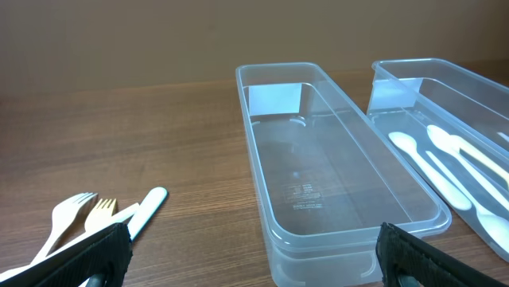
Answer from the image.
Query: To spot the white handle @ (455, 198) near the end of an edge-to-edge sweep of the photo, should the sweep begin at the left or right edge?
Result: Left.
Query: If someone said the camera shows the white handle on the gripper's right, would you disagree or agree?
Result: Agree.
